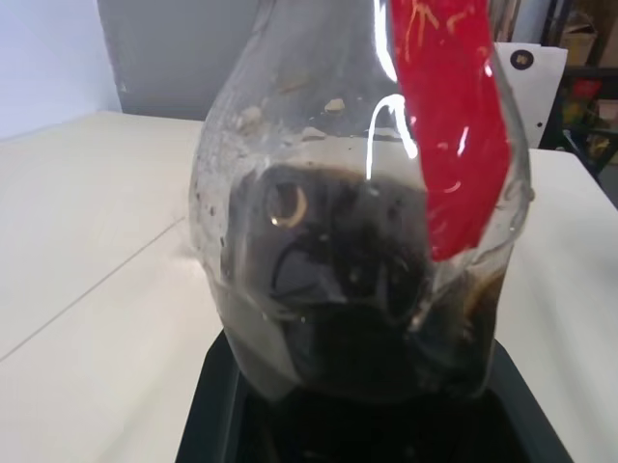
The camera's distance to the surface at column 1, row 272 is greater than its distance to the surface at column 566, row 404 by 0.09 m.
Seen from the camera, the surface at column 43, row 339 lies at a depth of 0.23 m.
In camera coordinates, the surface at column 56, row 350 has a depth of 0.22 m.
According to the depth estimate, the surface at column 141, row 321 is 0.24 m from the camera.
